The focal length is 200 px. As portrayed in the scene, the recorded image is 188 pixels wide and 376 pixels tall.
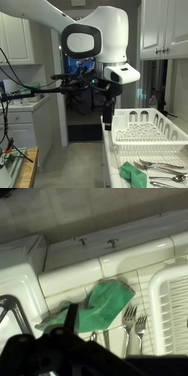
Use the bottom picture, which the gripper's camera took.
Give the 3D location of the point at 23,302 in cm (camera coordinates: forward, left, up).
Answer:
(38.7, 13.2, -3.8)

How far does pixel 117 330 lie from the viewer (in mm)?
441

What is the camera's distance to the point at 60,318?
14.26 inches

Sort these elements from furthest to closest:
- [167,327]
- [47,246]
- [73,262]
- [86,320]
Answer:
[47,246] > [73,262] > [86,320] > [167,327]

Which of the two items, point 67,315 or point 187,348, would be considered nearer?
point 67,315

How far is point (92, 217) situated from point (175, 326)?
102.7cm

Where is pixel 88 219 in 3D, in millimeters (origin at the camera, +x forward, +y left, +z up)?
(1323, 35, 405)

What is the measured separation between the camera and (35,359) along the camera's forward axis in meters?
0.109

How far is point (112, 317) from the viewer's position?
405 mm

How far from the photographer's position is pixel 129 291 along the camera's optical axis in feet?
1.355

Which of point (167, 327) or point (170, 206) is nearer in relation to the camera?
point (167, 327)

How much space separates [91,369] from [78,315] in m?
0.065

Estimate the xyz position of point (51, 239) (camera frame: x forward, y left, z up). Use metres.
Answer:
(1.322, 0.273, 0.275)

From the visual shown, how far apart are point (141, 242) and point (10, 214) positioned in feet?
3.468

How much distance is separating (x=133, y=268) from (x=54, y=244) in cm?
81.8

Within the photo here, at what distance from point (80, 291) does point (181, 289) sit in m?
0.224

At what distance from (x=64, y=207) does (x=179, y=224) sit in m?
0.868

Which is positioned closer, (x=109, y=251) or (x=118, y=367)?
(x=118, y=367)

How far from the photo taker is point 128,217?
4.462 feet

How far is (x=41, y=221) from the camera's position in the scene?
1.284 metres

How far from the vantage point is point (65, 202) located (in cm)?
127.6

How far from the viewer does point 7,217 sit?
1249 mm

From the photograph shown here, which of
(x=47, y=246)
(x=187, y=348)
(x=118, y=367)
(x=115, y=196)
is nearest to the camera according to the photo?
(x=118, y=367)
